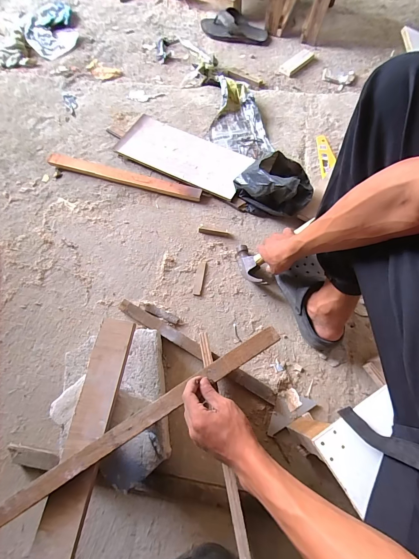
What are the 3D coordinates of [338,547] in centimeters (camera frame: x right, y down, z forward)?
(11.8, 24.4, 25.8)

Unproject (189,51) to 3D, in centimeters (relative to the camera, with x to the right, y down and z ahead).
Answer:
(-7.6, -87.4, 108.9)

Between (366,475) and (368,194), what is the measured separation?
38.0 centimetres

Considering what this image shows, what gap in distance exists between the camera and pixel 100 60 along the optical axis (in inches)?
42.63

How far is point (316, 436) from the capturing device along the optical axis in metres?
0.423

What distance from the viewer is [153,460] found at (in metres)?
0.469

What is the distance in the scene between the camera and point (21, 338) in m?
0.687

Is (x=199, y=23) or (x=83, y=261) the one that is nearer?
(x=83, y=261)

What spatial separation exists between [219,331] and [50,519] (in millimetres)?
441

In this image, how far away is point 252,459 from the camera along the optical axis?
349 mm

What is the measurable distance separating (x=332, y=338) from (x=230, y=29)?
122.6 cm

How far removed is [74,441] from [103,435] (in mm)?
62

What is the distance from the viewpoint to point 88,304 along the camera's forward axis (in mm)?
716

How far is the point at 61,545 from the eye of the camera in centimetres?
41.3

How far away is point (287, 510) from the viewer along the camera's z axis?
0.972ft

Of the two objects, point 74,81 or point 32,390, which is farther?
point 74,81

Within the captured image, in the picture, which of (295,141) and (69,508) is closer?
(69,508)

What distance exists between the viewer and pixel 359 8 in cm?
126.7

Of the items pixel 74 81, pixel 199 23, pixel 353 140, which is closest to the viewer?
pixel 353 140

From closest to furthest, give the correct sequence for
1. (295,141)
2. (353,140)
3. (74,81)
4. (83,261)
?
1. (353,140)
2. (83,261)
3. (295,141)
4. (74,81)

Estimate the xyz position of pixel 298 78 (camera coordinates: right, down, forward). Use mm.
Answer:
(331, -745, 1051)

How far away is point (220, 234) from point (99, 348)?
424 millimetres

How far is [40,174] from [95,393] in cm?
70.0
